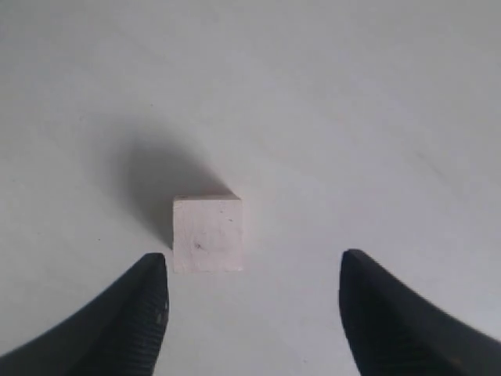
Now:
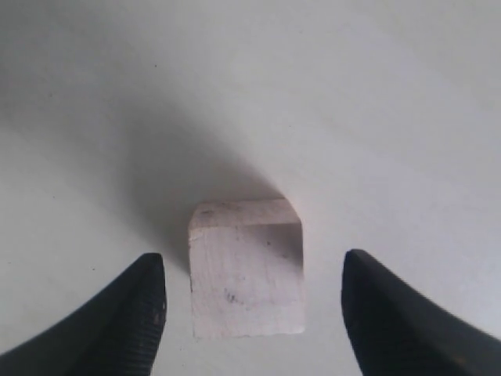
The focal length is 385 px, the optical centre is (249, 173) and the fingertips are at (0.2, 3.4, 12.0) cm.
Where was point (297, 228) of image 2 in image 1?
[238, 203]
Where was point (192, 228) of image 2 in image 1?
[175, 200]
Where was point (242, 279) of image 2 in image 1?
[204, 233]
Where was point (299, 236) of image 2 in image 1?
[240, 209]
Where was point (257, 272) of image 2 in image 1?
[214, 230]
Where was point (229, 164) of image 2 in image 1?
[196, 169]
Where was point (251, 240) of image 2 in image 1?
[210, 210]
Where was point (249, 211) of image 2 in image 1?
[209, 195]
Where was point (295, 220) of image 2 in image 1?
[238, 199]
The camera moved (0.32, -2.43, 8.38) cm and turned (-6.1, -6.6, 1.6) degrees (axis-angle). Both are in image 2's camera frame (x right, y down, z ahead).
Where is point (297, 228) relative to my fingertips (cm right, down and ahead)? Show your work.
In image 1: (238, 203)
Lens distortion: small
Without the rotation = (238, 203) rotated by (6.1, 6.6, -1.6) degrees = (283, 162)
Shift in y = 162 - 228 = -66 px
Pixels from centre = 162 - 173 = -11 px
Depth = (focal length · move down - pixels from centre · move ahead) / shift = (385 · (-2.43) - (-11) · 8.38) / (-66) = (-935.55 - (-92.18)) / (-66) = -843.37 / (-66) = 12.8 cm
Right of the camera = (x - centre x) · depth / focal length = (297 - 249) · 12.8 / 385 = 1.6 cm
Down from the camera = (y - centre y) · depth / focal length = (228 - 173) · 12.8 / 385 = 1.8 cm
From the fingertips = (right, down, depth) - fingertips = (1.6, 1.8, 12.8) - (0.2, 3.4, 12.0) = (1.4, -1.6, 0.8) cm
Would the fingertips close on that exact spot? maybe
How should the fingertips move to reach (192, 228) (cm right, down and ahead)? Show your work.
In image 1: (175, 200)
Lens distortion: small
Without the rotation = (175, 200) rotated by (6.1, 6.6, -1.6) degrees = (221, 160)
Shift in y = 160 - 228 = -68 px
Pixels from centre = 160 - 173 = -13 px
Depth = (focal length · move down - pixels from centre · move ahead) / shift = (385 · (-2.43) - (-13) · 8.38) / (-68) = (-935.55 - (-108.94)) / (-68) = -826.61 / (-68) = 12.2 cm
Right of the camera = (x - centre x) · depth / focal length = (192 - 249) · 12.2 / 385 = -1.8 cm
Down from the camera = (y - centre y) · depth / focal length = (228 - 173) · 12.2 / 385 = 1.7 cm
From the fingertips = (right, down, depth) - fingertips = (-1.8, 1.7, 12.2) - (0.2, 3.4, 12.0) = (-2.0, -1.7, 0.2) cm
Would the fingertips close on that exact spot? maybe
